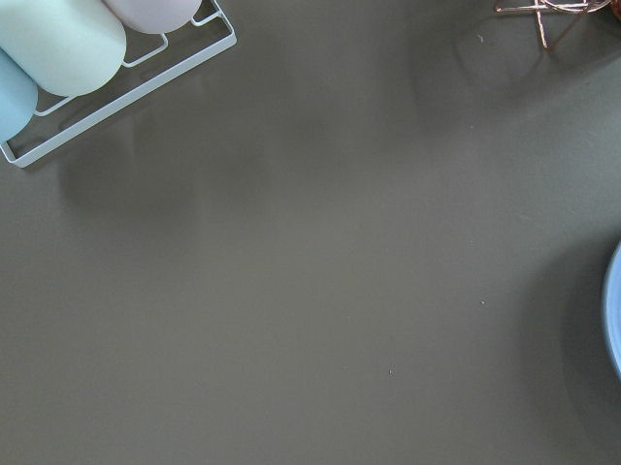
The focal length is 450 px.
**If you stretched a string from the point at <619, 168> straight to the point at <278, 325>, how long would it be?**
about 12.8 inches

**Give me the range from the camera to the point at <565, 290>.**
about 14.8 inches

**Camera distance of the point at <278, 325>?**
about 14.8 inches

